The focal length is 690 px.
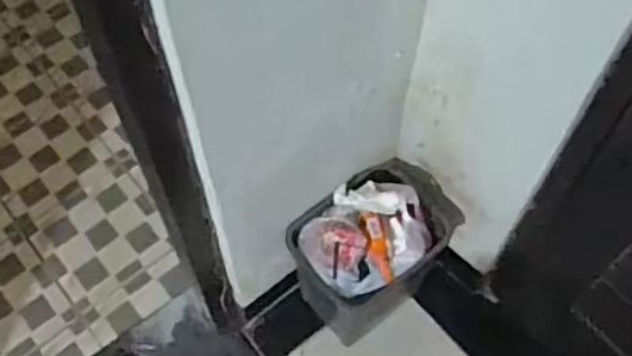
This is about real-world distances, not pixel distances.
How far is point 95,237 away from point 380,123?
0.686 m

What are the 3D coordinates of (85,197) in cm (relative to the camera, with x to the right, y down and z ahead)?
(-49.6, 4.1, 147.7)

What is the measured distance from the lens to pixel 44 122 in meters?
1.578

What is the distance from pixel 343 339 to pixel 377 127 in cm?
43.1

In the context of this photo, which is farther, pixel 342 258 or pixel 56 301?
pixel 56 301

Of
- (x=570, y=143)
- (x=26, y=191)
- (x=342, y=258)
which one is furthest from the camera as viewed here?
(x=26, y=191)

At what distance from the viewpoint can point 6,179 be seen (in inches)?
59.70

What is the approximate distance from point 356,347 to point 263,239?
0.340m

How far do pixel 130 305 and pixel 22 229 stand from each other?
0.312m

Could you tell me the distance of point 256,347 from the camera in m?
1.295

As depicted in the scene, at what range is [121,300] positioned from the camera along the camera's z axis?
4.448 ft

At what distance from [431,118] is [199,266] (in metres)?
0.418

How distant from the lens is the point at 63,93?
1.624 m

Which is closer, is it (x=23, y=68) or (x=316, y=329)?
(x=316, y=329)

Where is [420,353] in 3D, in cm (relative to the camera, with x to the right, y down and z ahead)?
(19.4, 32.4, 128.2)

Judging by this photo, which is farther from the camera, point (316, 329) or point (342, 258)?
point (316, 329)

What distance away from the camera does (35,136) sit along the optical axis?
1.565 meters

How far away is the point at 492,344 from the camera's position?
1.327m

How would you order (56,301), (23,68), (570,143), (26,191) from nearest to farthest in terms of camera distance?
(570,143) < (56,301) < (26,191) < (23,68)

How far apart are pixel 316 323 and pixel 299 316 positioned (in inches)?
1.35

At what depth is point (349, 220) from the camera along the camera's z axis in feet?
3.563

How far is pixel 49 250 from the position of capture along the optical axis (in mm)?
1420

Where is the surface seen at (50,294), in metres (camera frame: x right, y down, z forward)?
(-0.530, 0.233, 1.372)
